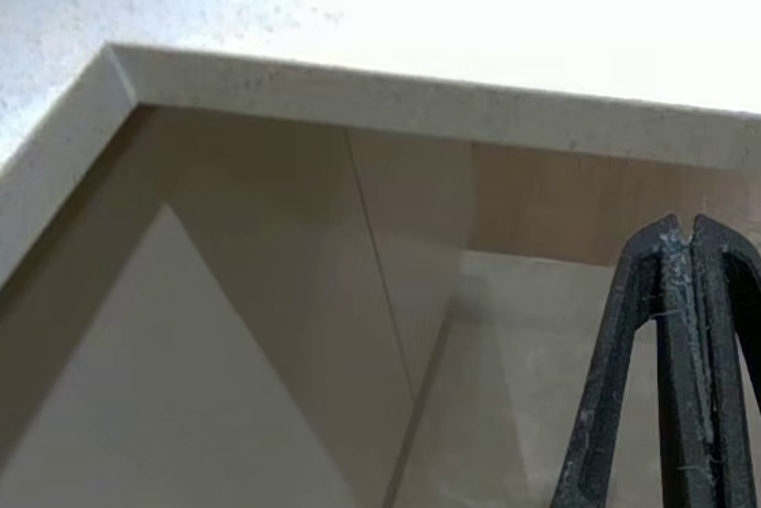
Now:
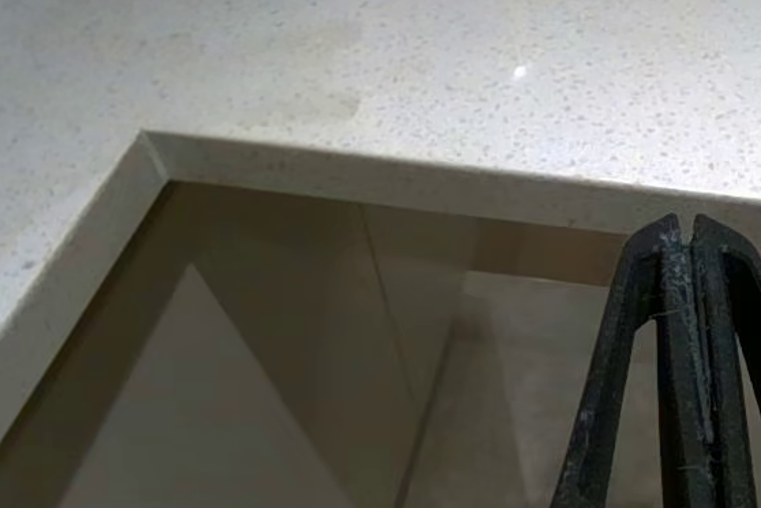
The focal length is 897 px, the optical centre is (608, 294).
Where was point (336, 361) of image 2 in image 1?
[327, 327]
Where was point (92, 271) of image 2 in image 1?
[49, 189]
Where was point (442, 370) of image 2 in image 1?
[440, 351]
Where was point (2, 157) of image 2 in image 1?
out of view
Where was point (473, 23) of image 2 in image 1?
out of view
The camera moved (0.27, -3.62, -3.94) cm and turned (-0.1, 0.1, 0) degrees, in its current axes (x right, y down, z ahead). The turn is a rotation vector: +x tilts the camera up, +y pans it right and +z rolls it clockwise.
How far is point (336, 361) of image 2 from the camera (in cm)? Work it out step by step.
Match in image 1: (327, 327)
Lens distortion: small
With the camera's turn undone = (327, 327) rotated by (0.1, -0.1, 0) degrees = (325, 325)
Disparity in y = 325 - 361 = -36 px
Pixels from centre = 325 - 294 = 31 px
Depth = (focal length * move down - pixels from centre * move ahead) / disparity = (897 * (-3.62) - 31 * (-3.94)) / (-36) = (-3247.14 - (-122.14)) / (-36) = -3125 / (-36) = 86.8 cm
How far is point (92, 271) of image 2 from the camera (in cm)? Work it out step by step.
Match in image 1: (49, 189)
Lens distortion: small
With the camera's turn undone = (49, 189) rotated by (0.1, -0.1, 0) degrees = (47, 187)
Disparity in y = 187 - 271 = -84 px
Pixels from centre = 187 - 294 = -107 px
Depth = (focal length * move down - pixels from centre * move ahead) / disparity = (897 * (-3.62) - (-107) * (-3.94)) / (-84) = (-3247.14 - 421.58) / (-84) = -3668.72 / (-84) = 43.7 cm
